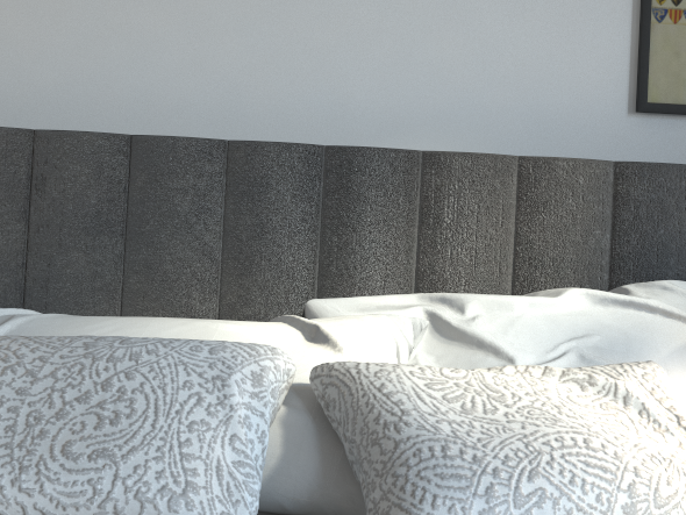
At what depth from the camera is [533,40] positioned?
1931 mm

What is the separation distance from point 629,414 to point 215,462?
52 cm

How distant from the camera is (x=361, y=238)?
5.85 feet

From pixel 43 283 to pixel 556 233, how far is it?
888 millimetres

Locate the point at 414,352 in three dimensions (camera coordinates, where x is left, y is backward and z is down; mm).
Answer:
(-117, -1683, 155)

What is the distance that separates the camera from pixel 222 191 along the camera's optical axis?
1.80m

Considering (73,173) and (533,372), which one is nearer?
(533,372)

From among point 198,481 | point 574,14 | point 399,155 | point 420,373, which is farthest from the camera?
point 574,14

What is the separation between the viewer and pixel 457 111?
6.36 ft

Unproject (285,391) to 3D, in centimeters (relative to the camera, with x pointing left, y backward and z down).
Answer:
(7, -133, 17)

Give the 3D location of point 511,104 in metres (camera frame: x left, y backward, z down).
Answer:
(-0.32, -1.93, -0.29)

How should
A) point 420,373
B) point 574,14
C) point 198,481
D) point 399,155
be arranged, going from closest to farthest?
point 198,481 < point 420,373 < point 399,155 < point 574,14

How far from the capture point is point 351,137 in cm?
195

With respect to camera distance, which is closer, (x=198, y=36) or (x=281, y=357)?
(x=281, y=357)

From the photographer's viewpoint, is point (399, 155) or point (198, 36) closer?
point (399, 155)

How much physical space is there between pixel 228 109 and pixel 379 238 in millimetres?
412

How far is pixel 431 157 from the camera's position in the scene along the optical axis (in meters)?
1.78

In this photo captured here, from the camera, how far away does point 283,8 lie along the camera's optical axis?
6.40 feet

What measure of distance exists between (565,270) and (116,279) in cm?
77

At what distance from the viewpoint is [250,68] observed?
195cm

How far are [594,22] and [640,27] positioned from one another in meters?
0.09

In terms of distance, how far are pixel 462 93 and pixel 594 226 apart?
37 cm

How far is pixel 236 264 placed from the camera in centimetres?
179
